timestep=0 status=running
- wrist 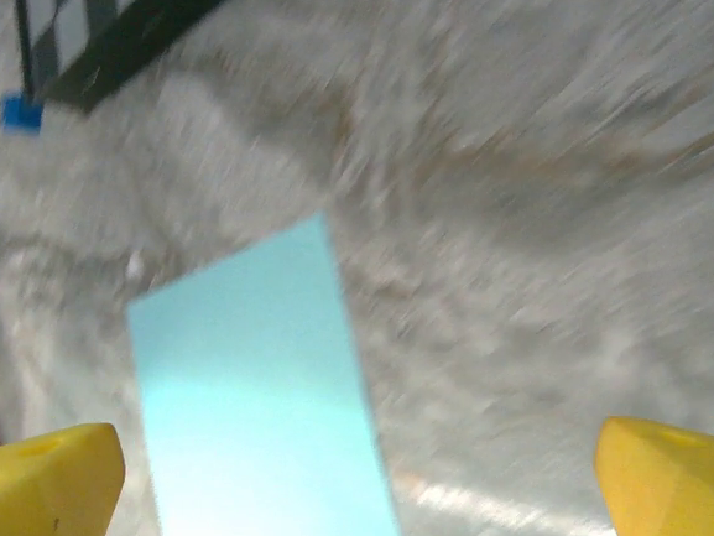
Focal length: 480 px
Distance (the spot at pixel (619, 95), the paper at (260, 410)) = 22.0 cm
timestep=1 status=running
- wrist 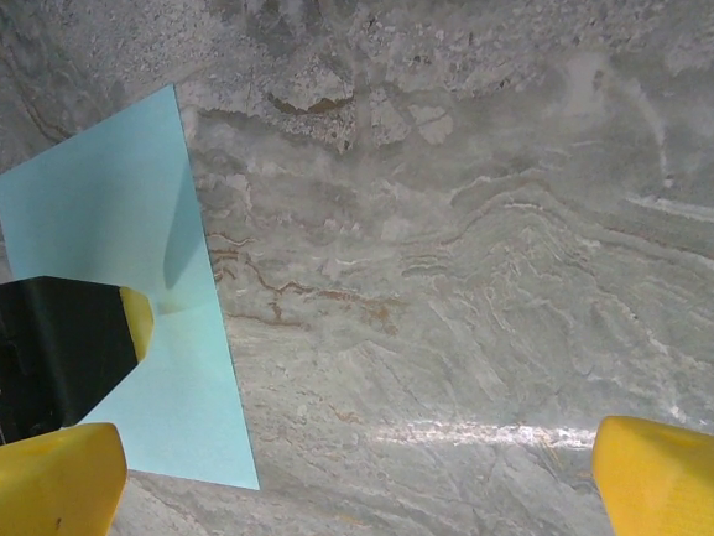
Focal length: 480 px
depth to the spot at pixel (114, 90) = 24.3 cm
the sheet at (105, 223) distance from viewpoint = 26.4 cm
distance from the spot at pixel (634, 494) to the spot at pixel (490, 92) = 11.5 cm
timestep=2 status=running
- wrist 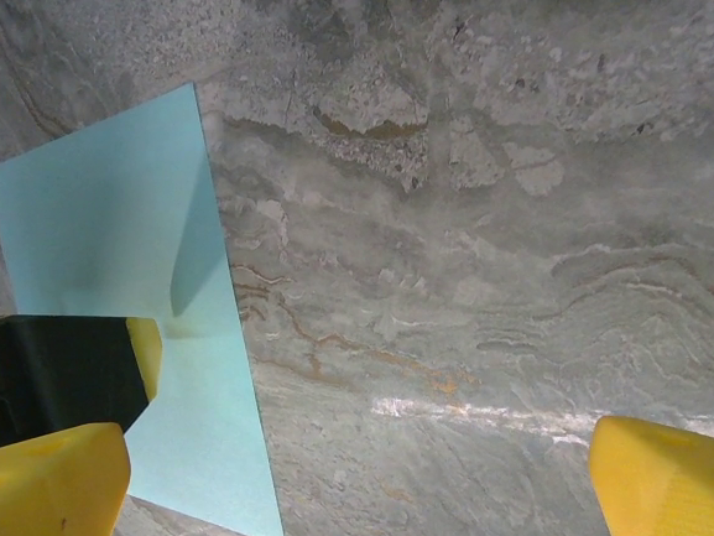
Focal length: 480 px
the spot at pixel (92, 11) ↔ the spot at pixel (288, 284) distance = 15.0 cm
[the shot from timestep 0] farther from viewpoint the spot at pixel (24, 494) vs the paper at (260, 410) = the paper at (260, 410)
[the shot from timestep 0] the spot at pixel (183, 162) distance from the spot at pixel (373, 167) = 14.6 cm
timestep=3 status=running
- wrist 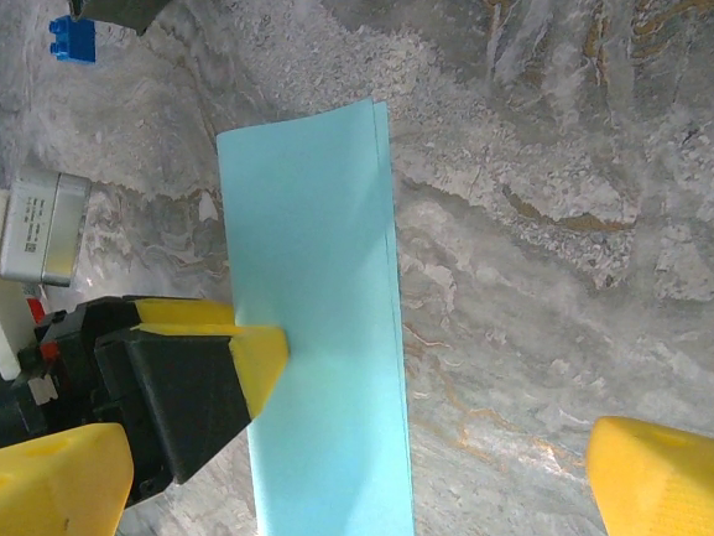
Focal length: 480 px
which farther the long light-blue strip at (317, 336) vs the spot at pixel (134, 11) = the spot at pixel (134, 11)
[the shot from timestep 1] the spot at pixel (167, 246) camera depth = 24.1 cm
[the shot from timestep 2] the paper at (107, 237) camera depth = 23.3 cm
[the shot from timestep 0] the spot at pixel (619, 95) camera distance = 15.5 cm
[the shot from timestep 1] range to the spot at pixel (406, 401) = 18.3 cm
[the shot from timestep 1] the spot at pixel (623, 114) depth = 13.3 cm
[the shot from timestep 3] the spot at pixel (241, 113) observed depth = 25.1 cm
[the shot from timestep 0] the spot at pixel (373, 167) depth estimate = 21.5 cm
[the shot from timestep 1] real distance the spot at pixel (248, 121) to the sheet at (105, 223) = 11.8 cm
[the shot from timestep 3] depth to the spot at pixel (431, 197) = 17.6 cm
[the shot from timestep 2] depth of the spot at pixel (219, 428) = 21.7 cm
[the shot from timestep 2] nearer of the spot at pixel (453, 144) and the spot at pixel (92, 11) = the spot at pixel (453, 144)
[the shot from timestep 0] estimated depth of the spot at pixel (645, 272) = 15.3 cm
